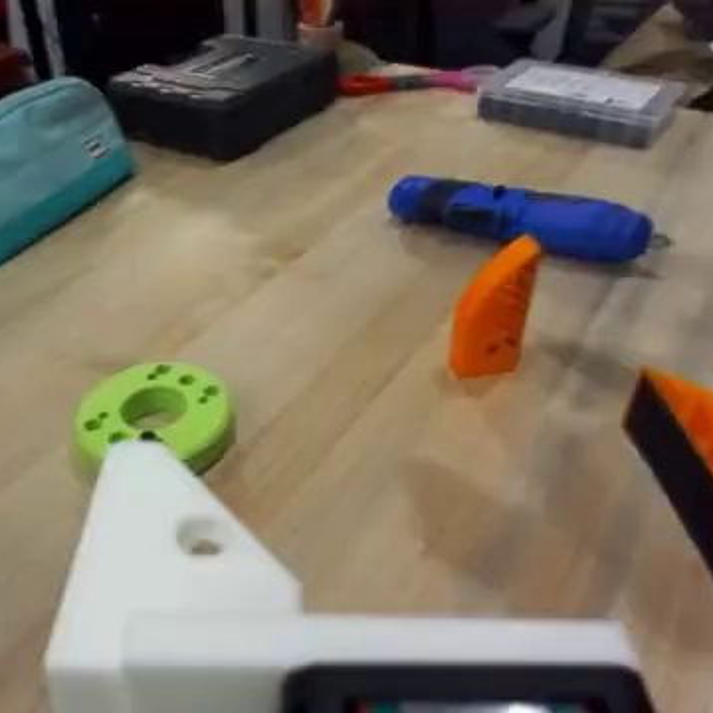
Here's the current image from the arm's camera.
Question: How long is the orange wedge physically?
A) 9 cm
B) 6 cm
C) 4 cm
Answer: A) 9 cm

Question: Can you tell me which is farther away, the orange wedge or the screwdriver?
A) the orange wedge
B) the screwdriver
Answer: B) the screwdriver

Question: Can you tell whether the orange wedge is broader than 5.8 cm?
A) Yes
B) No
Answer: B) No

Question: The bench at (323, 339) — depth?
A) 31 cm
B) 12 cm
C) 49 cm
D) 19 cm
Answer: C) 49 cm

Question: So how far is the bench from the orange wedge at (496, 307)?
A) 4 cm
B) 12 cm
C) 6 cm
D) 8 cm
Answer: B) 12 cm

